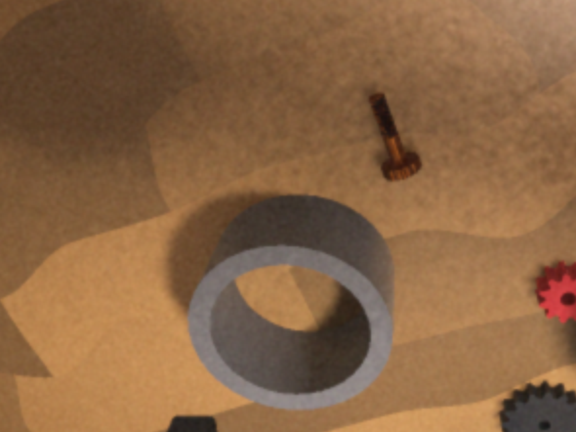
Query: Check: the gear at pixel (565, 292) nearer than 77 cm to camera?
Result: Yes.
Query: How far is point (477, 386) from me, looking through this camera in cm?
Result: 39.0
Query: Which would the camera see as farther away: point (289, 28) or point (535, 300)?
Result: point (535, 300)
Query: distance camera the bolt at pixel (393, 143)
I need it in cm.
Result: 31.0
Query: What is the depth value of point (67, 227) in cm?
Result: 37.8
